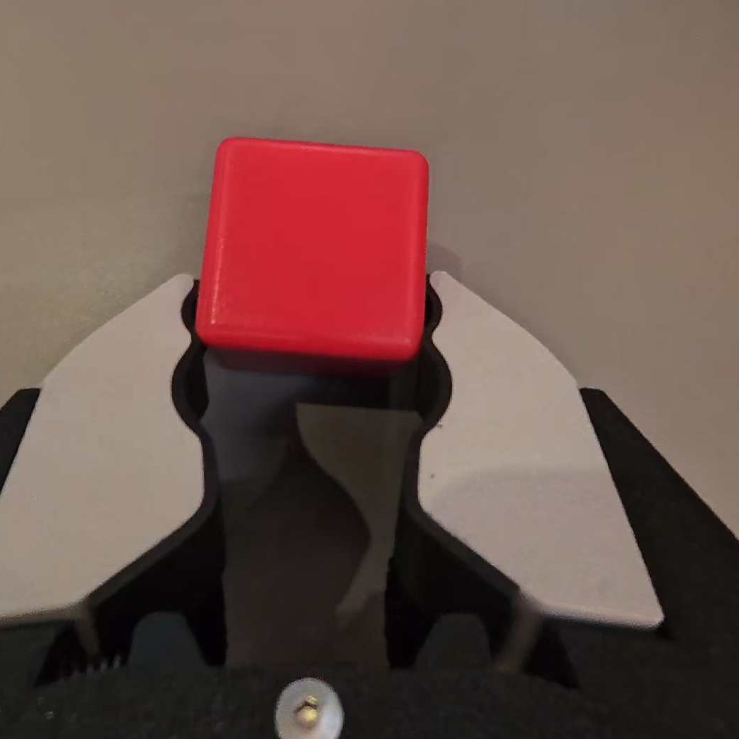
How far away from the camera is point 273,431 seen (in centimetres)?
13.9

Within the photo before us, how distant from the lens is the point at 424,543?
0.241ft

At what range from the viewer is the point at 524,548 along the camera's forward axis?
71 millimetres

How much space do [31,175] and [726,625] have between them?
0.17 metres

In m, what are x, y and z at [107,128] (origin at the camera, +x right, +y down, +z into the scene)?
(-0.072, -0.066, 0.144)

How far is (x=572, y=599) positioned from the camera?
2.63 inches

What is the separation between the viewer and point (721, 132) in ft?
0.53

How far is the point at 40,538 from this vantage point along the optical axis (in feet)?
0.22

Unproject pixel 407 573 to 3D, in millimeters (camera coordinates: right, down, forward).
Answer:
(4, 27, 80)

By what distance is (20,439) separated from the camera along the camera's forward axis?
0.08 meters

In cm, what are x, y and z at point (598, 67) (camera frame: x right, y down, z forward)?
(6.3, -8.6, 15.9)

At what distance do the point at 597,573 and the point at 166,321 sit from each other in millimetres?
79

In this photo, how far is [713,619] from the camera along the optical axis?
6.6 cm

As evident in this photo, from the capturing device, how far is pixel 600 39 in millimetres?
160
